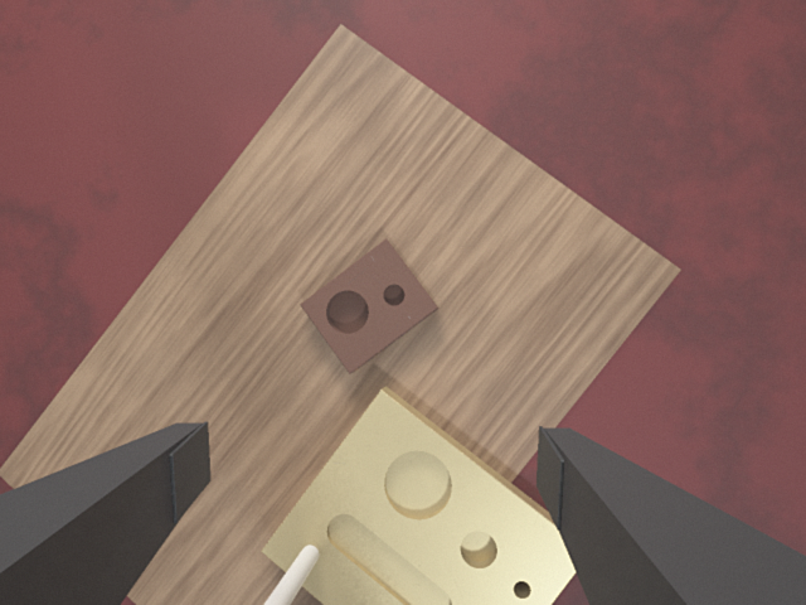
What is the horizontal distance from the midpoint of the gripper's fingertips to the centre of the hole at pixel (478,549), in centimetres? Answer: 9.3
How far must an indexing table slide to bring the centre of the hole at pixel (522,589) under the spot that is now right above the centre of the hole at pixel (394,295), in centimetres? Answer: 17.3
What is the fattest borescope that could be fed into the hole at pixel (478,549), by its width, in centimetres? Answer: 2.0
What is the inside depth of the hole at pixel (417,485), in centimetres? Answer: 0.5
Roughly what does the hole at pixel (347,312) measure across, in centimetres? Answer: 2.5
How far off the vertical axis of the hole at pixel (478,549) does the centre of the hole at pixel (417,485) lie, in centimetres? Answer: 4.7
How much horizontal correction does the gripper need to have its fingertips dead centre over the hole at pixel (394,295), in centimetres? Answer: 5.4
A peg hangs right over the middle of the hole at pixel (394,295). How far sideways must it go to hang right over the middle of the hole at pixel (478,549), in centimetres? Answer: 14.6
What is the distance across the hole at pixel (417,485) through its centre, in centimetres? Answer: 3.7
